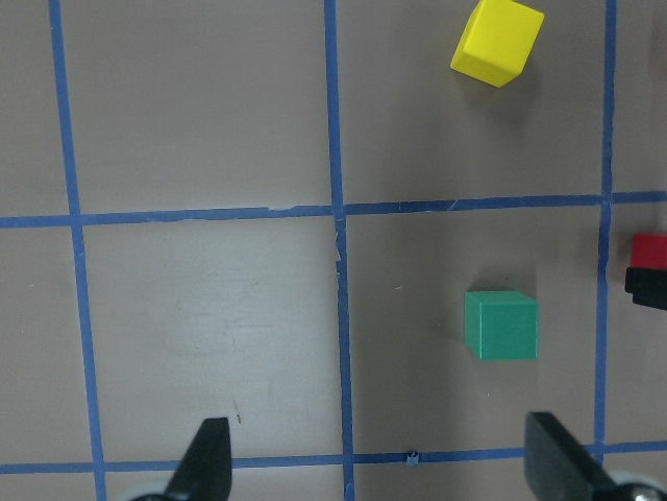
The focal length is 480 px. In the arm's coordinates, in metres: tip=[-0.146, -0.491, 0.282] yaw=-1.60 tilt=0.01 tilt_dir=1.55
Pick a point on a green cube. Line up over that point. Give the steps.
Green cube: pixel (501, 317)
Going straight down, the gripper lands at: (352, 281)
Gap right in the picture ≈ 0.122 m
Gap up in the picture ≈ -0.023 m
Picture right, in the arm's axes = (cos(yaw), sin(yaw)) = (cos(-1.60), sin(-1.60)) = (-0.029, -1.000)
Picture up, in the arm's axes = (-sin(yaw), cos(yaw)) = (1.000, -0.029)
Move = gap right × picture right + gap up × picture up = 0.122 × (-0.029, -1.000) + (-0.023) × (1.000, -0.029) = (-0.027, -0.121) m
Target = tip + move = (-0.146, -0.491) + (-0.027, -0.121) = (-0.173, -0.612) m
Distance to move = √((-0.027)² + (-0.121)²) = 0.124 m
Lined up before the move (within 0.02 m)? 0.124 ≥ 0.02, so no
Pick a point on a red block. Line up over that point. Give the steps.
Red block: pixel (649, 247)
Going straight down, the gripper lands at: (352, 281)
Gap right in the picture ≈ 0.259 m
Gap up in the picture ≈ 0.031 m
Picture right, in the arm's axes = (cos(yaw), sin(yaw)) = (cos(-1.60), sin(-1.60)) = (-0.029, -1.000)
Picture up, in the arm's axes = (-sin(yaw), cos(yaw)) = (1.000, -0.029)
Move = gap right × picture right + gap up × picture up = 0.259 × (-0.029, -1.000) + 0.031 × (1.000, -0.029) = (0.023, -0.260) m
Target = tip + move = (-0.146, -0.491) + (0.023, -0.260) = (-0.123, -0.751) m
Distance to move = √(0.023² + (-0.260)²) = 0.261 m
Lined up before the move (within 0.02 m)? 0.261 ≥ 0.02, so no
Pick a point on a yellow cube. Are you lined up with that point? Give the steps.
Yellow cube: pixel (501, 30)
Going straight down, the gripper lands at: (352, 281)
Gap right in the picture ≈ 0.116 m
Gap up in the picture ≈ 0.202 m
Picture right, in the arm's axes = (cos(yaw), sin(yaw)) = (cos(-1.60), sin(-1.60)) = (-0.029, -1.000)
Picture up, in the arm's axes = (-sin(yaw), cos(yaw)) = (1.000, -0.029)
Move = gap right × picture right + gap up × picture up = 0.116 × (-0.029, -1.000) + 0.202 × (1.000, -0.029) = (0.199, -0.122) m
Target = tip + move = (-0.146, -0.491) + (0.199, -0.122) = (0.053, -0.613) m
Distance to move = √(0.199² + (-0.122)²) = 0.233 m
Lined up (within 0.02 m)? 0.233 ≥ 0.02, so no
